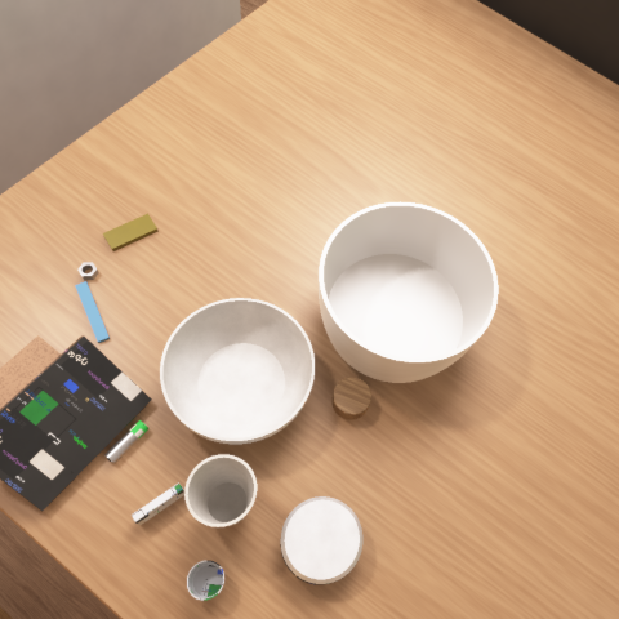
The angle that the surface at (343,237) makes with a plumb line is 4 degrees.
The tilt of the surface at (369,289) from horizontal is 0 degrees.
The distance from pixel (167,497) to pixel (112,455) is 8 centimetres.
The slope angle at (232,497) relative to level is 0 degrees.
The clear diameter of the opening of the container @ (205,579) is 3 centimetres.
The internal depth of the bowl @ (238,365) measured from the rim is 6 centimetres.
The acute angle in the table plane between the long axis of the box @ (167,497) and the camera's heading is 50 degrees.
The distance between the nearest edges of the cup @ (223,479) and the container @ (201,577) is 3 centimetres.
